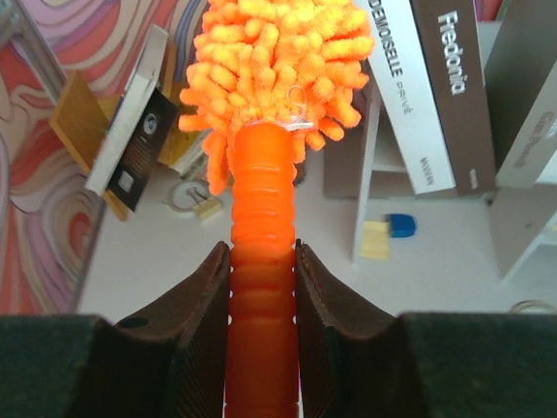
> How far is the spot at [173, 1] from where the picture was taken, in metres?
0.666
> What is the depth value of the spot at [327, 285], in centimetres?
9.9
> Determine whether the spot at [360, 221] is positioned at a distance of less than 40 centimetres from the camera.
Nope
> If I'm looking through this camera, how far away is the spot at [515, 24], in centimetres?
40.8
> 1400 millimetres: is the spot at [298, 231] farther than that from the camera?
Nope
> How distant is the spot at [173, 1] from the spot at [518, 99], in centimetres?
57.5
